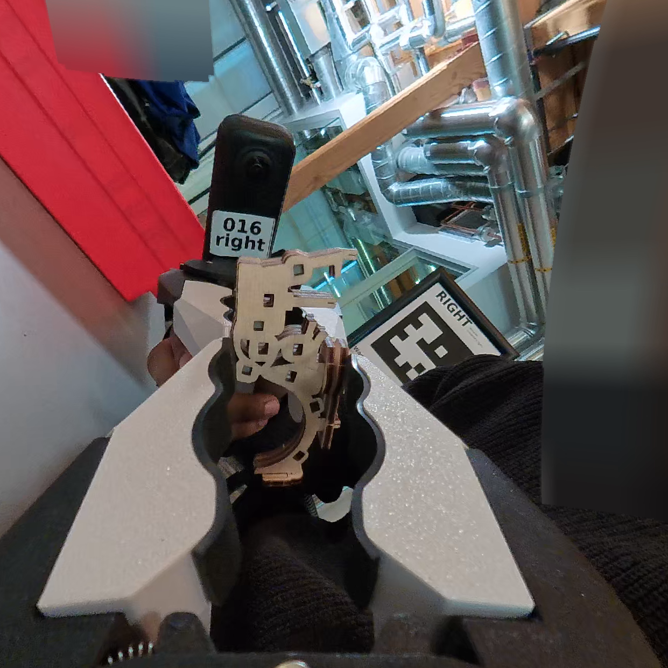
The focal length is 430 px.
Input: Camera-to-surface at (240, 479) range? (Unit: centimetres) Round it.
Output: 34 centimetres
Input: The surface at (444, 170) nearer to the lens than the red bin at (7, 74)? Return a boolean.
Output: false
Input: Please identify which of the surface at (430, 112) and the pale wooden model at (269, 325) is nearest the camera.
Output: the pale wooden model at (269, 325)
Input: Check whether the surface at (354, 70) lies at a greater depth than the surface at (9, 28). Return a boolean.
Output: true
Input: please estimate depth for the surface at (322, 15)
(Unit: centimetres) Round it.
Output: 484 centimetres
